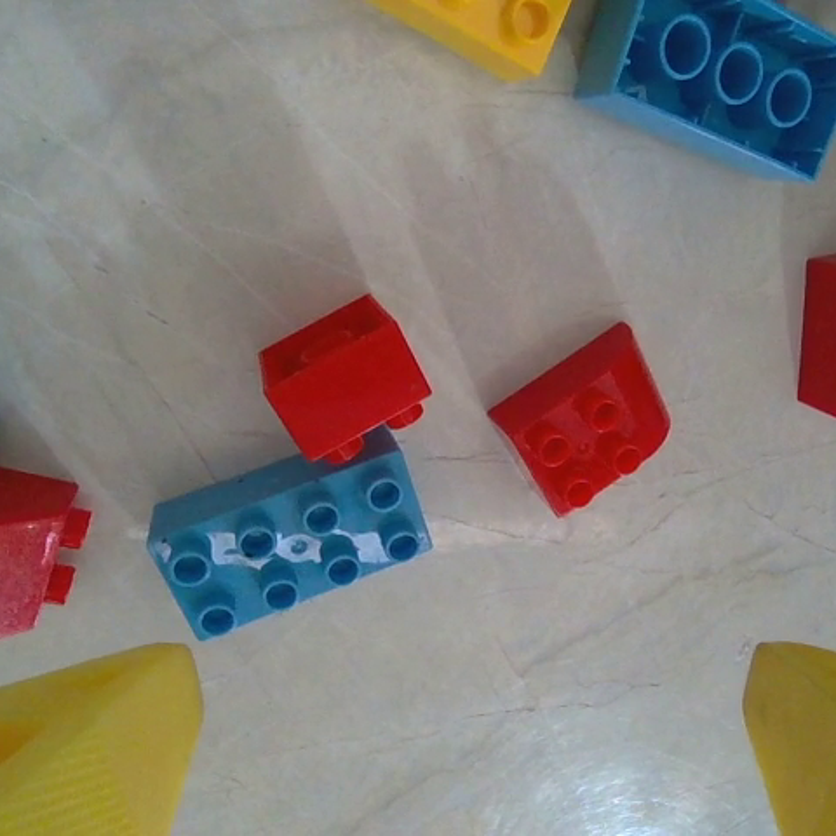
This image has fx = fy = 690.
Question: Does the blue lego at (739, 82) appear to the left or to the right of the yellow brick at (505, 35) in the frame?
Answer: right

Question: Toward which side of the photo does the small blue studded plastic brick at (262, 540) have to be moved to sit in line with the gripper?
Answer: right

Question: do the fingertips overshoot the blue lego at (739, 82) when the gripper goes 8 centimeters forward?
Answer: no

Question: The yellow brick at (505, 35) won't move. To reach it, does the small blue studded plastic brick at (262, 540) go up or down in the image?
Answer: up

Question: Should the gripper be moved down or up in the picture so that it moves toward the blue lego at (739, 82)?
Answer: up

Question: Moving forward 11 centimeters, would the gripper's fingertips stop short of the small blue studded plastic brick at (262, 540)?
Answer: no

